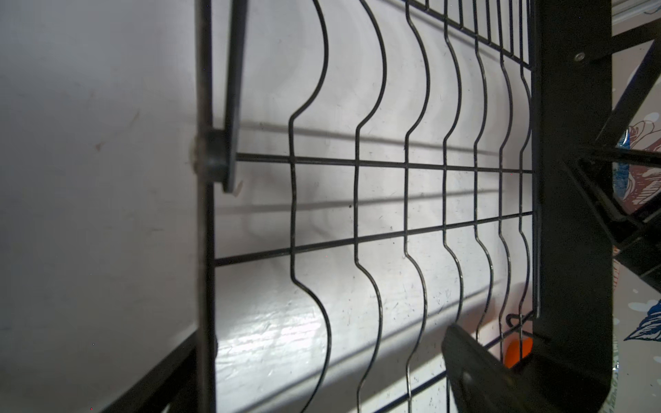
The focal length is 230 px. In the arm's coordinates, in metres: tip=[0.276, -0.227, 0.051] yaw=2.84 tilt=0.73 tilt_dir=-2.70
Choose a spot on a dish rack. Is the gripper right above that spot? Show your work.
Dish rack: at (554, 52)
Where the gripper would land: (287, 301)
Offset right in the image ≈ 0.240 m
Offset up in the image ≈ 0.181 m
Image right, in the arm's axes = (cos(yaw), sin(yaw)) = (cos(2.84), sin(2.84)) = (-0.955, 0.297)
Image up, in the arm's axes = (-sin(yaw), cos(yaw)) = (-0.297, -0.955)
Move = offset right × image right + offset up × image up = 0.240 × (-0.955, 0.297) + 0.181 × (-0.297, -0.955) = (-0.283, -0.102) m
Goal = tip + move = (0.276, -0.227) + (-0.283, -0.102) = (-0.007, -0.329) m
Length of the move = √((-0.283)² + (-0.102)²) = 0.301 m
Lined up (within 0.02 m)? 0.301 ≥ 0.02, so no
